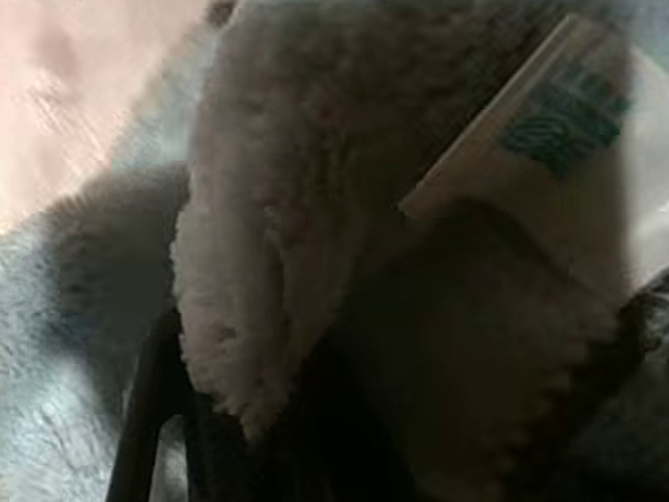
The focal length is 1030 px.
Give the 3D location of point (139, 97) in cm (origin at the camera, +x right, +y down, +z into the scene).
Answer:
(-3.4, -2.6, 18.0)

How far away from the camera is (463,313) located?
0.18m

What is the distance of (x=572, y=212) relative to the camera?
7.56 inches

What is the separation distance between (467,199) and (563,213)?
1.8cm

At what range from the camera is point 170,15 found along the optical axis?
18.1cm

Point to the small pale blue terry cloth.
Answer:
(577, 13)

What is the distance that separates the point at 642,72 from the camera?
189 millimetres

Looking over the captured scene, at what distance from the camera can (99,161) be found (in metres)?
0.18

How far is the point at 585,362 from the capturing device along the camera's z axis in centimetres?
19.4

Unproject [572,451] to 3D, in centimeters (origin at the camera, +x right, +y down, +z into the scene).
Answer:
(4.3, 3.7, 19.4)

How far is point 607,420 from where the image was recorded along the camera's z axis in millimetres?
196

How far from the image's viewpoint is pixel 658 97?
0.19 meters
